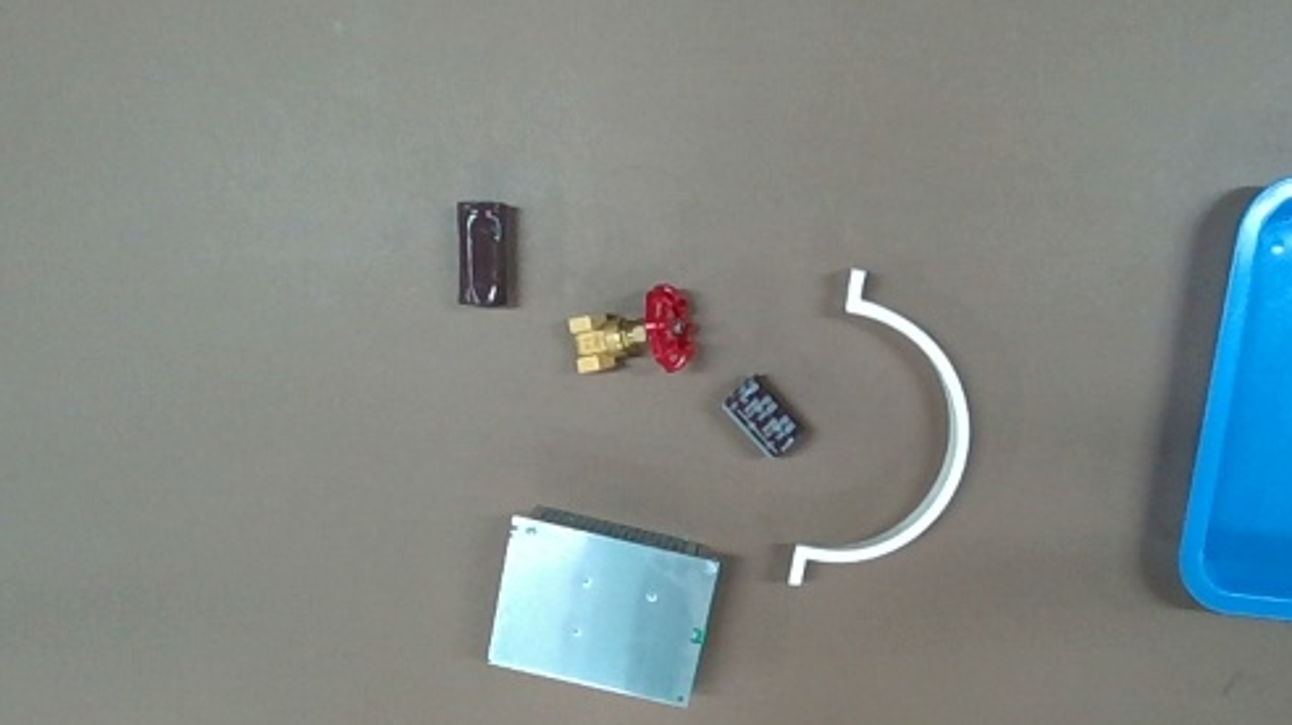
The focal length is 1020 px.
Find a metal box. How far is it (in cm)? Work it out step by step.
Location: (605, 602)
Edge pixels: (501, 582), (706, 628)
Apparent size = √((706 − 501)² + (628 − 582)²) = 210 px
True size ≈ 13.0 cm
Distance = focal length × true size ÷ apparent size = 1020 × 13.0 ÷ 210 = 63.1 cm
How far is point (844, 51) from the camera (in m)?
0.605
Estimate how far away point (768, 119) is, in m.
0.614
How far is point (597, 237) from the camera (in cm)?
63.0
